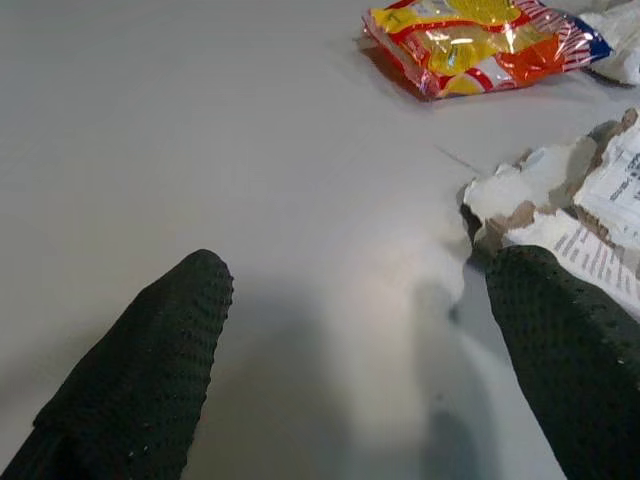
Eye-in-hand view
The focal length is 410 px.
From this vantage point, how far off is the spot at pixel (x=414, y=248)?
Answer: It's 15 cm away.
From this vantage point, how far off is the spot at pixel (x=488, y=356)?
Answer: It's 12 cm away.
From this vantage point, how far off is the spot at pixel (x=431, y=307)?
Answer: It's 13 cm away.
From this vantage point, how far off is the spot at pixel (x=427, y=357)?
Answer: It's 12 cm away.
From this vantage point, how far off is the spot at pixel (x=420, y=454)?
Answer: It's 10 cm away.
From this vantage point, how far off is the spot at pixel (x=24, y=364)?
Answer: It's 11 cm away.
